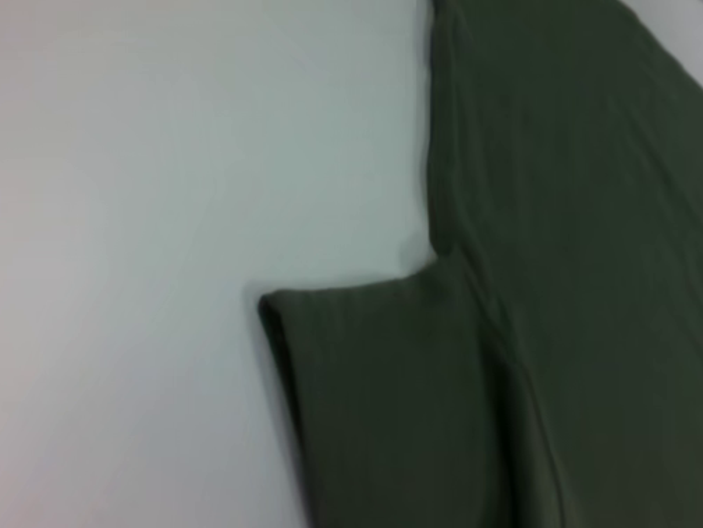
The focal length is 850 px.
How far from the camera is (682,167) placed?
589 mm

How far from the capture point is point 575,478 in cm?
30.5

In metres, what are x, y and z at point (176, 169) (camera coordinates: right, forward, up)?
(-0.051, 0.242, 0.027)

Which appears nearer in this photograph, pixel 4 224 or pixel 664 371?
pixel 4 224

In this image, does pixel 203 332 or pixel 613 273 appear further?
pixel 613 273

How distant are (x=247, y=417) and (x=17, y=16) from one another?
0.410ft

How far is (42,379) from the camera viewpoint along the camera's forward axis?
0.595 ft

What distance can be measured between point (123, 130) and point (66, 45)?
2.9 cm

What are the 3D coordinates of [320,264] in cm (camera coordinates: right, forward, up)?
(-1.0, 26.8, 0.0)

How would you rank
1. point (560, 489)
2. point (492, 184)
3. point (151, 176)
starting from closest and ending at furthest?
point (151, 176), point (560, 489), point (492, 184)

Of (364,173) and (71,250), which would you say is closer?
(71,250)

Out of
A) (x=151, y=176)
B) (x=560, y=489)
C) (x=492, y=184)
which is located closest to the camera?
(x=151, y=176)

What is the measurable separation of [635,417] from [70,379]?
25.3cm

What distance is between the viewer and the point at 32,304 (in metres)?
0.188

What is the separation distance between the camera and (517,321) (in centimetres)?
33.1

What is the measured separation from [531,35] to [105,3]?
12.27 inches

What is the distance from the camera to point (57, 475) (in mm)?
174

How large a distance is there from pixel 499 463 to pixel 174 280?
12.6 cm

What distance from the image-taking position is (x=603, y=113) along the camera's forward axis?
52.9 cm

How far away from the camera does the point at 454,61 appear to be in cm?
41.5

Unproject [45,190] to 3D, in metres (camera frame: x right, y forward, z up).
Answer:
(-0.075, 0.206, 0.018)

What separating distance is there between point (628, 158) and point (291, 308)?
0.338 meters

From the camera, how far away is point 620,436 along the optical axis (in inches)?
13.45
